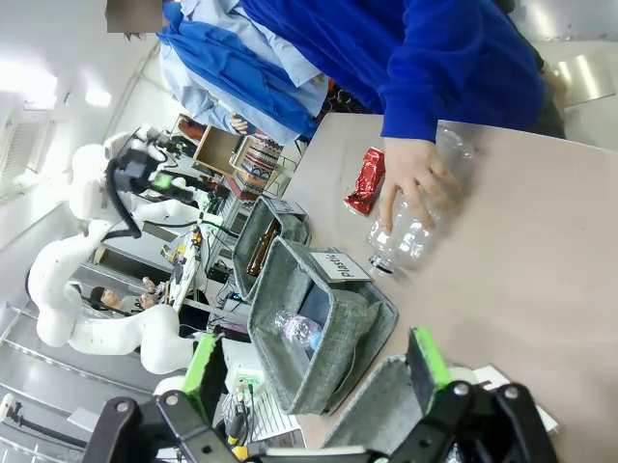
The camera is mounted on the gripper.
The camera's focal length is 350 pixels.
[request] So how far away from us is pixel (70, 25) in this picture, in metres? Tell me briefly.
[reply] Somewhere near 1.98m.
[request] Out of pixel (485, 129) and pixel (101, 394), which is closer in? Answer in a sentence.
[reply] That would be pixel (485, 129).
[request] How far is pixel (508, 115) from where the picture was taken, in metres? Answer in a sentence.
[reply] The depth is 0.58m.
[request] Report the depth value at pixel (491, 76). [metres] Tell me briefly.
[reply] Maybe 0.53m.
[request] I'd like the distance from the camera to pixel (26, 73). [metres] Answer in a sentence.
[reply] It's 1.73m away.
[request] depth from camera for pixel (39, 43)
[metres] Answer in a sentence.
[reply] It's roughly 1.70m from the lens.
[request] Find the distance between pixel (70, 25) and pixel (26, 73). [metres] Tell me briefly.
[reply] Somewhere around 0.61m.
